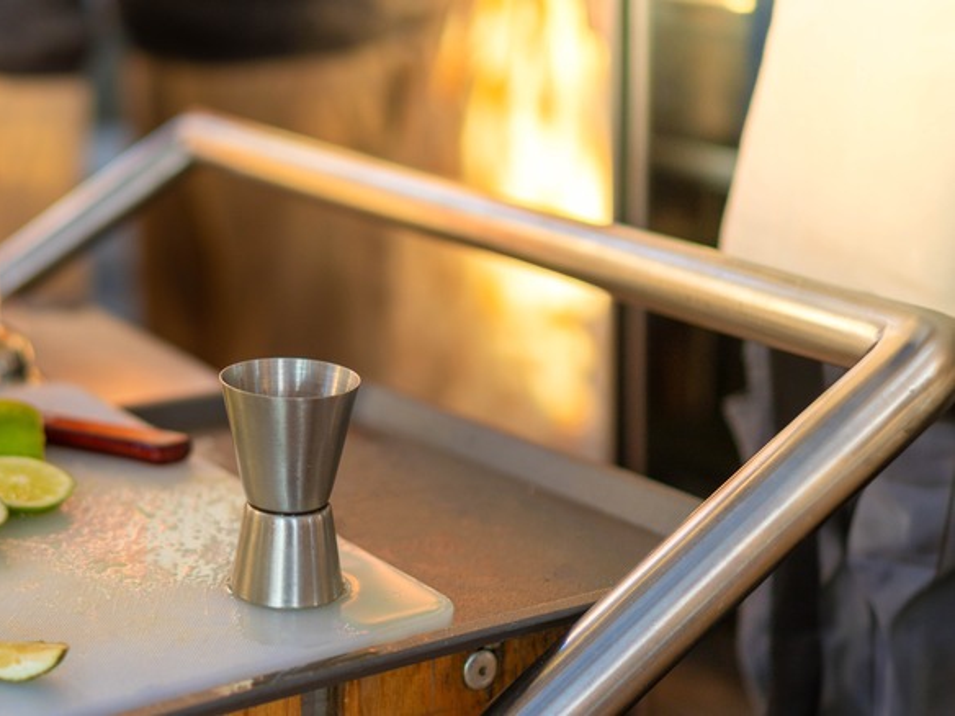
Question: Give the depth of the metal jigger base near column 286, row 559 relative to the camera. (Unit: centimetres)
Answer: 80.1

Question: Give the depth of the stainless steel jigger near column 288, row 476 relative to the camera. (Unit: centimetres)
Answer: 78.7

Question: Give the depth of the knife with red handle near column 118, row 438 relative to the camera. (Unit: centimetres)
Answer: 95.5

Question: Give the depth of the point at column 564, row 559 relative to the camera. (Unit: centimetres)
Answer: 88.9

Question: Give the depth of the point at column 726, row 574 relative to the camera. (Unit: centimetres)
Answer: 77.3

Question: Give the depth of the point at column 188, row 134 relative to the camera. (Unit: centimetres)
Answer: 118.3

